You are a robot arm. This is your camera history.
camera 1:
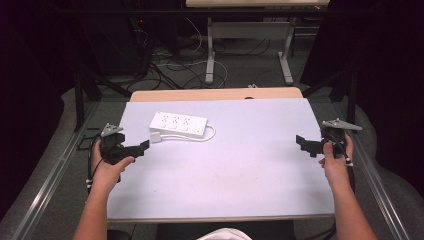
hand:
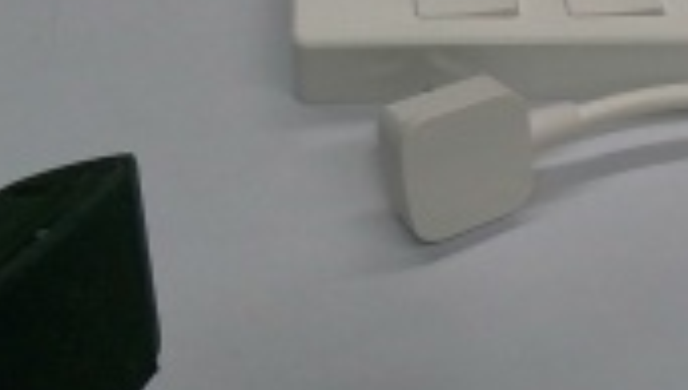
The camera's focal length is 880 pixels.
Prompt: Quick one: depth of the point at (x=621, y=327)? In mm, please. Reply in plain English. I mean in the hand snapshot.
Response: 215 millimeters from the camera.

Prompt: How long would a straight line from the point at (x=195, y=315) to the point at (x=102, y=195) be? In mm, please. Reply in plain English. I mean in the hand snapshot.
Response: Close to 138 millimeters.

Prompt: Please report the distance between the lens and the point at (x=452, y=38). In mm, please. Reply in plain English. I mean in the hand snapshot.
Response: Depth: 241 millimeters.

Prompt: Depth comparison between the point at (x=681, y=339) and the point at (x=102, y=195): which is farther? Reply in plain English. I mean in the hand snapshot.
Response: I think the point at (x=681, y=339).

